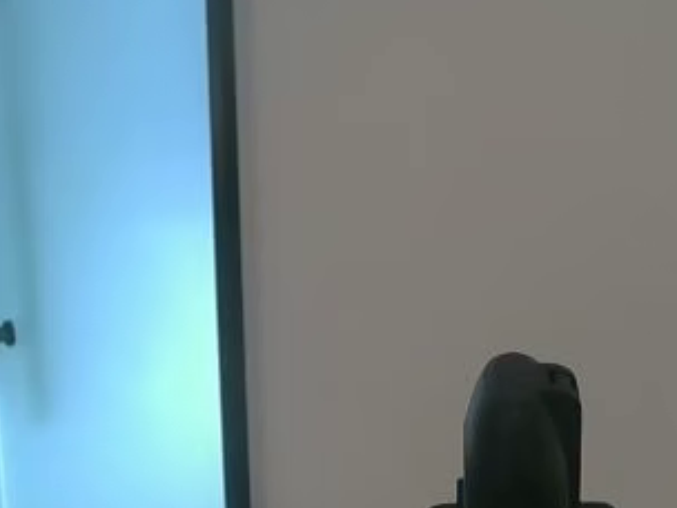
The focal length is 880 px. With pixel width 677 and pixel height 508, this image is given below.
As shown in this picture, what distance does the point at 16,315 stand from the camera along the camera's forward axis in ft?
5.015

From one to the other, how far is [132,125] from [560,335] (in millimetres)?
727

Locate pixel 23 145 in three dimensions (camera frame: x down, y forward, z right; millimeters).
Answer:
(-159, 1450, -473)

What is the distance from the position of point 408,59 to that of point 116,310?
2.234ft

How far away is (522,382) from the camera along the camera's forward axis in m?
0.153

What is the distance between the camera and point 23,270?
1.493 metres

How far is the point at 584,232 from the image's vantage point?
0.562m

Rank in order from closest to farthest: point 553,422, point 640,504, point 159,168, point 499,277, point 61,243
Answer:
point 553,422 < point 640,504 < point 499,277 < point 159,168 < point 61,243

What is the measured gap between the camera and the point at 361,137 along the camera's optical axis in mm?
737

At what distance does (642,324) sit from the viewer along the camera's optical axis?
0.531 metres

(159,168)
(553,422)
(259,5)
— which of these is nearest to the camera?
(553,422)

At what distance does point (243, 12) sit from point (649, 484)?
574 mm

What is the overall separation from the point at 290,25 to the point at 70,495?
91.2cm

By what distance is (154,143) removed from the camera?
110.9cm

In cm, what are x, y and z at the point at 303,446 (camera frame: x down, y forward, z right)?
(18.1, 82.2, -3.2)

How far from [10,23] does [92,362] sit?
541 millimetres

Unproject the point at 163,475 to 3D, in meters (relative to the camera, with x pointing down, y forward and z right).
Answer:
(0.287, 1.153, -0.223)

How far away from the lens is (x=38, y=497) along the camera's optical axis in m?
1.523

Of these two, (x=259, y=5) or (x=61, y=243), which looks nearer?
(x=259, y=5)

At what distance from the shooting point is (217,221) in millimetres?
888

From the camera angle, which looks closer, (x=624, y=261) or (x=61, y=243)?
(x=624, y=261)

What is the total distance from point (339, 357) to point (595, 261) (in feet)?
0.936

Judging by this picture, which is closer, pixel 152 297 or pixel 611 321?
pixel 611 321
